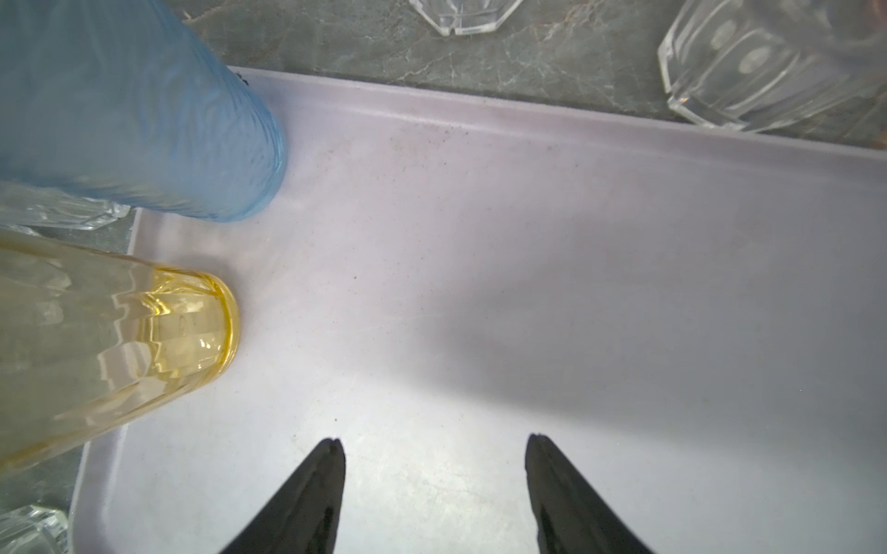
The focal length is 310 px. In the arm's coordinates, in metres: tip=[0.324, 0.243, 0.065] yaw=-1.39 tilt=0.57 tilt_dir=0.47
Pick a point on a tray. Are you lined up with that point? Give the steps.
Tray: at (500, 270)
Where the gripper would land: (456, 400)
Offset right in the picture ~ 0.021 m
Offset up in the picture ~ 0.057 m
Picture right, in the arm's axes = (cos(yaw), sin(yaw)) = (cos(-1.39), sin(-1.39)) = (0.180, -0.984)
Picture up, in the arm's axes = (-sin(yaw), cos(yaw)) = (0.984, 0.180)
Move = offset right * picture right + offset up * picture up = 0.021 * (0.180, -0.984) + 0.057 * (0.984, 0.180) = (0.060, -0.010) m
New position = tip + move = (0.324, 0.243) + (0.060, -0.010) = (0.384, 0.233) m
Distance to move = sqrt(0.060**2 + (-0.010)**2) = 0.061 m
Lined up (within 0.02 m)? 0.061 >= 0.02, so no
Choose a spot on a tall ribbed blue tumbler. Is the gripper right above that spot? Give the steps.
Tall ribbed blue tumbler: at (130, 122)
Where the gripper would land: (456, 400)
Offset right in the picture ~ -0.092 m
Offset up in the picture ~ 0.093 m
Picture right, in the arm's axes = (cos(yaw), sin(yaw)) = (cos(-1.39), sin(-1.39)) = (0.180, -0.984)
Picture up, in the arm's axes = (-sin(yaw), cos(yaw)) = (0.984, 0.180)
Move = offset right * picture right + offset up * picture up = -0.092 * (0.180, -0.984) + 0.093 * (0.984, 0.180) = (0.075, 0.107) m
New position = tip + move = (0.324, 0.243) + (0.075, 0.107) = (0.399, 0.350) m
Distance to move = sqrt(0.075**2 + 0.107**2) = 0.131 m
Lined up (within 0.02 m)? 0.131 >= 0.02, so no
